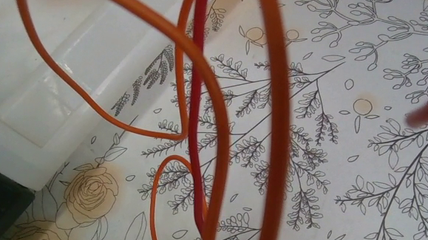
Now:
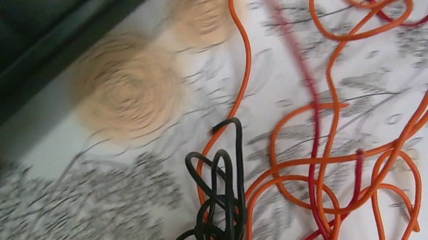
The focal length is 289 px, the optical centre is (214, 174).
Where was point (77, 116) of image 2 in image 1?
out of view
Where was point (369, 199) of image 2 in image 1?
out of view
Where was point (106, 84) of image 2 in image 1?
out of view
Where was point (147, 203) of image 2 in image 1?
out of view
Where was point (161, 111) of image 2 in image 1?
out of view
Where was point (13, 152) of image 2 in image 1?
out of view
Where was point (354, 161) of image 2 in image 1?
out of view
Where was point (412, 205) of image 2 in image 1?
out of view
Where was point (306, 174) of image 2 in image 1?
out of view
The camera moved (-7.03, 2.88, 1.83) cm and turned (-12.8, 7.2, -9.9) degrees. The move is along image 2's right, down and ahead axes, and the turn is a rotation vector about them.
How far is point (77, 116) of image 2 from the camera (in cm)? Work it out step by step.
In image 1: out of view, so can't triangulate
Depth ≈ 10.3 cm
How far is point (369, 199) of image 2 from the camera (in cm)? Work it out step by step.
In image 1: out of view, so can't triangulate
Depth ≈ 10.9 cm
